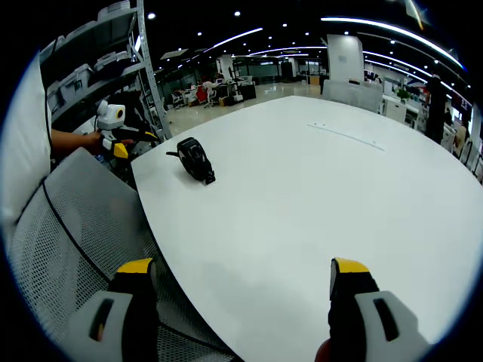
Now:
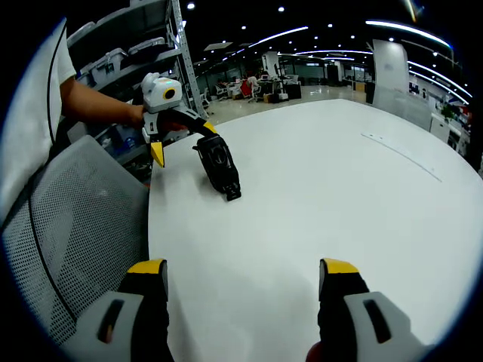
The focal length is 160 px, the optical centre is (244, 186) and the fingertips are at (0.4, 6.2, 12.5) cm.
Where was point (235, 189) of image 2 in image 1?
[211, 175]
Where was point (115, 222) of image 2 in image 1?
[117, 222]
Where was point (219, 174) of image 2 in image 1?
[197, 167]
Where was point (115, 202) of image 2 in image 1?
[113, 204]
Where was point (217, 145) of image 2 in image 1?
[194, 145]
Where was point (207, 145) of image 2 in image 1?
[186, 146]
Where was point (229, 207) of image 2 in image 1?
[208, 191]
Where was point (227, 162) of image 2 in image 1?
[202, 157]
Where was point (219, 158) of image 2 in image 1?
[197, 154]
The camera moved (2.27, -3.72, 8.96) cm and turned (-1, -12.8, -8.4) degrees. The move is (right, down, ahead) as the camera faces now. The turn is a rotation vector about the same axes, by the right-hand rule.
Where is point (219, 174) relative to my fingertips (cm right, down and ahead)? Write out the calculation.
Match in image 1: (197, 167)
Lens distortion: too large to triangulate
Depth ~ 24.7 cm
Right of the camera = (x - centre x) * depth / focal length = (219 - 244) * 24.7 / 160 = -3.9 cm
Down from the camera = (y - centre y) * depth / focal length = (174 - 186) * 24.7 / 160 = -1.9 cm
Offset = (right, down, depth) - fingertips = (-3.9, -1.9, 24.7) - (0.4, 6.2, 12.5) = (-4.3, -8.1, 12.2) cm
Between the fingers? no
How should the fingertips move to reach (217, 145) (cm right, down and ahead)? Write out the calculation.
Match in image 1: (194, 145)
Lens distortion: too large to triangulate
Depth ~ 24.1 cm
Right of the camera ~ -4.2 cm
Down from the camera ~ -6.3 cm
Offset = (right, down, depth) - fingertips = (-4.2, -6.3, 24.1) - (0.4, 6.2, 12.5) = (-4.6, -12.5, 11.6) cm
Between the fingers? no
